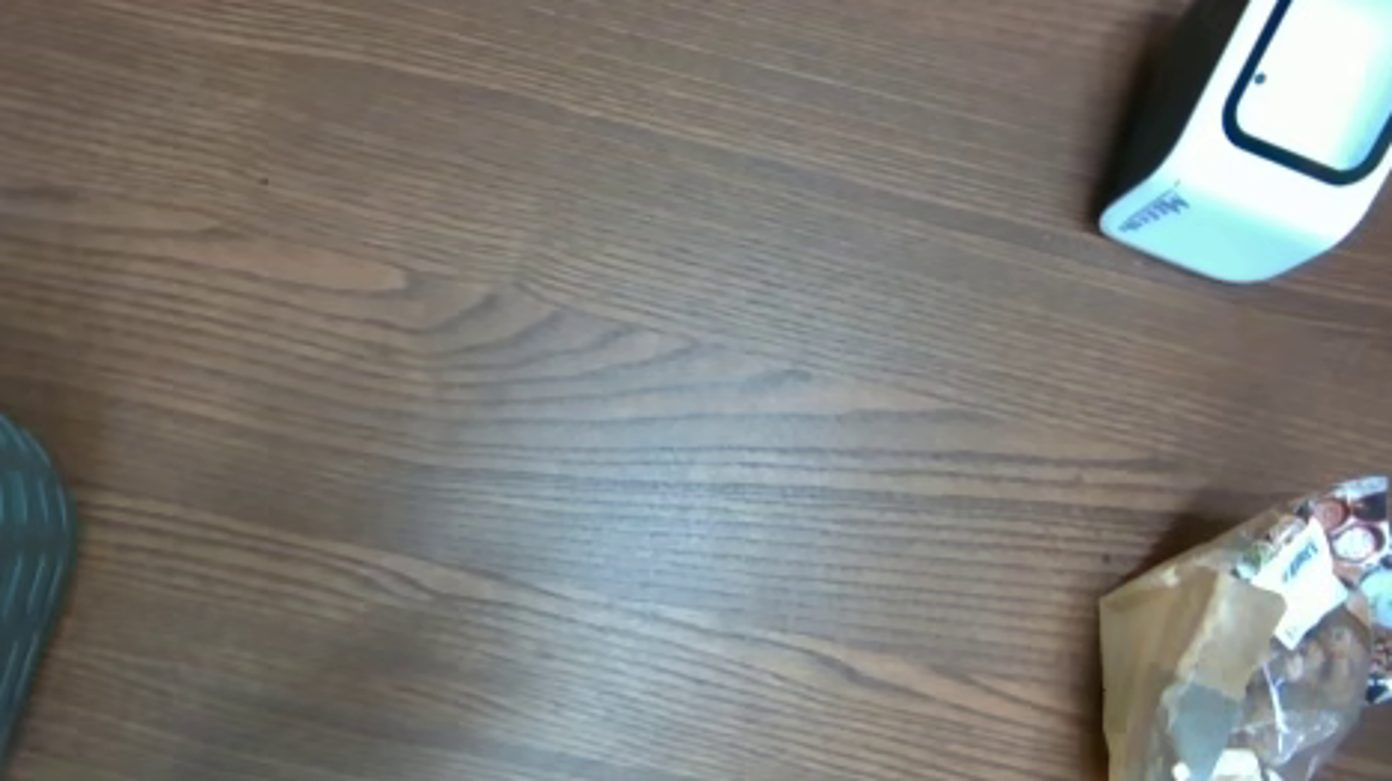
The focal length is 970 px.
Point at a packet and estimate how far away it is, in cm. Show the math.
Location: (1259, 639)
Edges: (1198, 549), (1311, 775)
Size in the image = √((1311 − 1198)² + (775 − 549)²) = 253 px
True size ≈ 11.5 cm
Distance = focal length × true size / size in the image = 970 × 11.5 / 253 = 44.1 cm
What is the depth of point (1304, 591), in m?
0.417
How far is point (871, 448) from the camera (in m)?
0.445
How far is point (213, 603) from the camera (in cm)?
41.5
